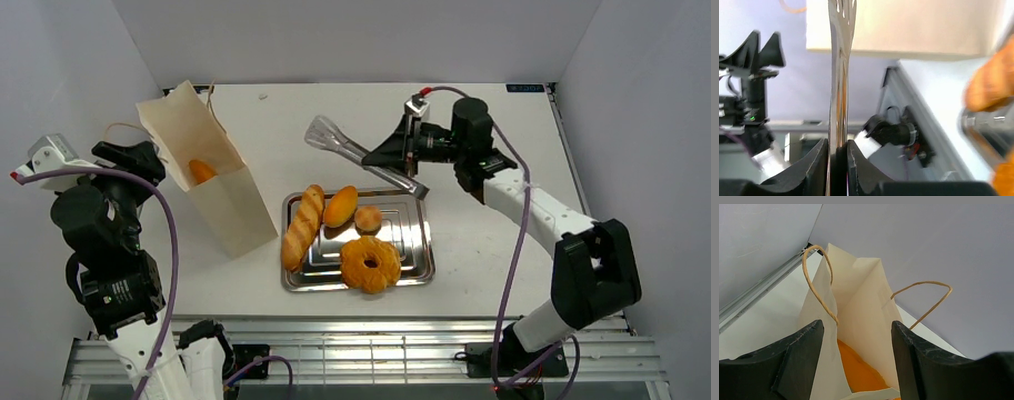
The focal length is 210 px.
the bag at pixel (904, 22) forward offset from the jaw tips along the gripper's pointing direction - 25.3 centimeters
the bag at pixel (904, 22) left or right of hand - right
